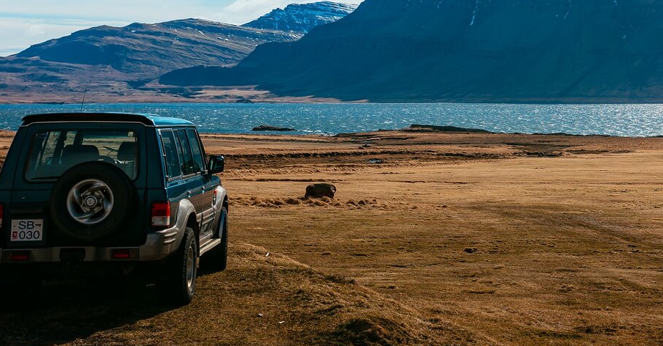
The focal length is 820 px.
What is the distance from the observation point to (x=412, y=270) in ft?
53.5

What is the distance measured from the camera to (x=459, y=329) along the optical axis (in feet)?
32.5

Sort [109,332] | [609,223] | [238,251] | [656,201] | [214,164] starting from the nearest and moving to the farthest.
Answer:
[109,332]
[214,164]
[238,251]
[609,223]
[656,201]

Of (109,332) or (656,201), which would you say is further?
(656,201)

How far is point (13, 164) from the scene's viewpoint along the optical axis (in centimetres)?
924

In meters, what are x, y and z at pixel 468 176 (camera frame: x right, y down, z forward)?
(7.52, 0.19, 45.33)

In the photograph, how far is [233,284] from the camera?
37.6 ft

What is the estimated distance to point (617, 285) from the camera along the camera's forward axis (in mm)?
15320

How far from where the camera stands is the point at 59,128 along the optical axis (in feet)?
31.5

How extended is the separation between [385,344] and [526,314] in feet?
15.7

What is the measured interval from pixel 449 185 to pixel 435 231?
18.1 metres

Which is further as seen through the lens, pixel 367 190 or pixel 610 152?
pixel 610 152

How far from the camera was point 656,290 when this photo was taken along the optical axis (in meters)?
14.9

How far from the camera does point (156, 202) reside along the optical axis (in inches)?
363

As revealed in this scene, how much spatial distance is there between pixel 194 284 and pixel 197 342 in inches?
76.5

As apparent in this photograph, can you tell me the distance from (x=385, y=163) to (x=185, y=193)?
49.5m

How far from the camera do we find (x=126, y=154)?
385 inches

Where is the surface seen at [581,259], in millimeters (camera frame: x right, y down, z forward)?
(5480, 1914, 18081)

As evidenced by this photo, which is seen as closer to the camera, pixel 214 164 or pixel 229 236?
pixel 214 164

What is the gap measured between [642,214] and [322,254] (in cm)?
1307

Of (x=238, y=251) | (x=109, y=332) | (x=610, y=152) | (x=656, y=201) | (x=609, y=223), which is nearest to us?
(x=109, y=332)

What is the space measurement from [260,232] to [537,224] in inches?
326

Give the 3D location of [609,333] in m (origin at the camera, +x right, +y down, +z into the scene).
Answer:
(3.96, 2.30, 11.70)
